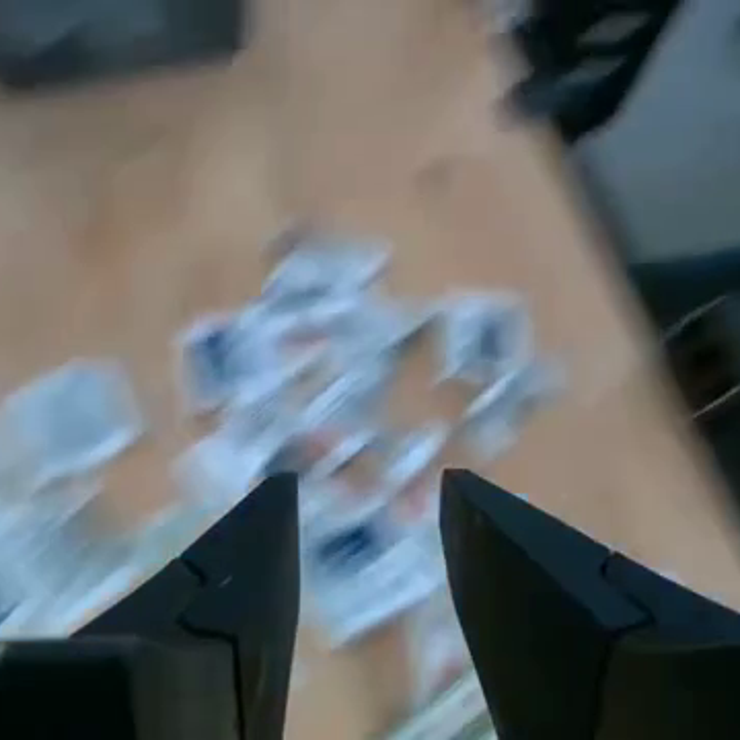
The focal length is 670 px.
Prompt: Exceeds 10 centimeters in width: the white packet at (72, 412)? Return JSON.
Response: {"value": false}

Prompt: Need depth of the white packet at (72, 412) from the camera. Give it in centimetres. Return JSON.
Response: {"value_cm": 29.9}

